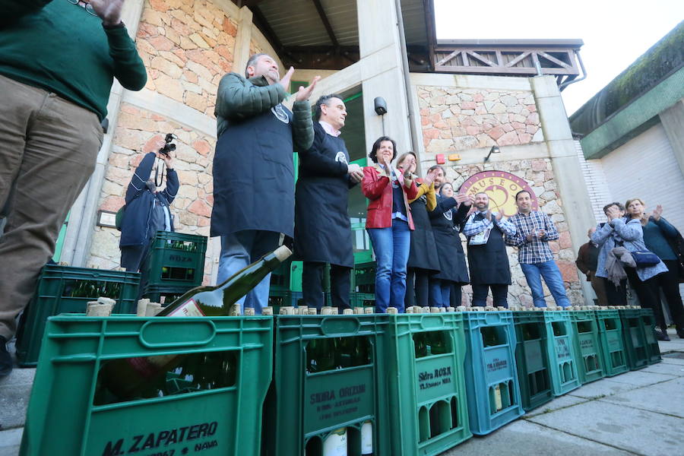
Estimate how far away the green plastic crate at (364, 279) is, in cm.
385.4
